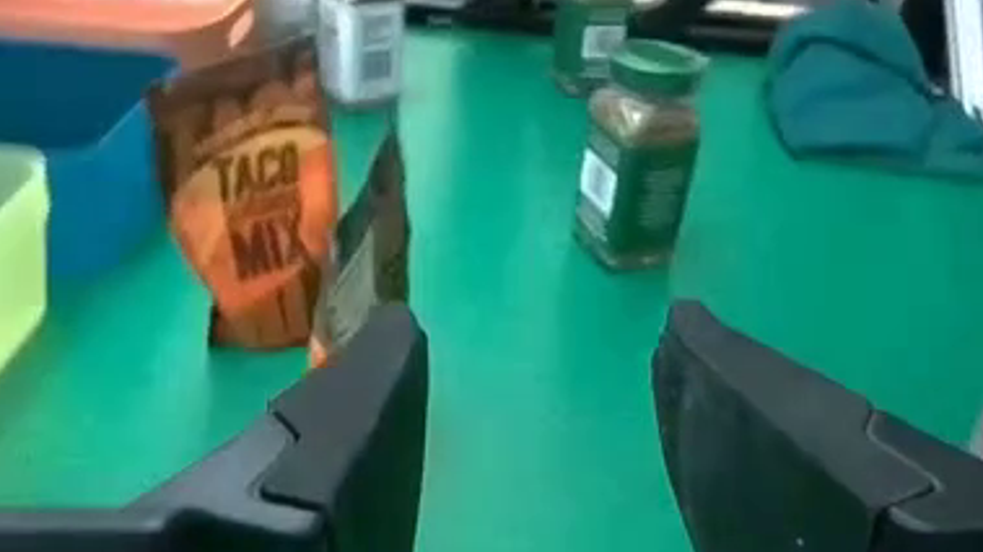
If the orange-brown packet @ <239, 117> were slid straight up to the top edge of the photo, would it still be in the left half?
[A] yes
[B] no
A
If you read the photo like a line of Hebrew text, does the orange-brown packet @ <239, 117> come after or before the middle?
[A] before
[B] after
B
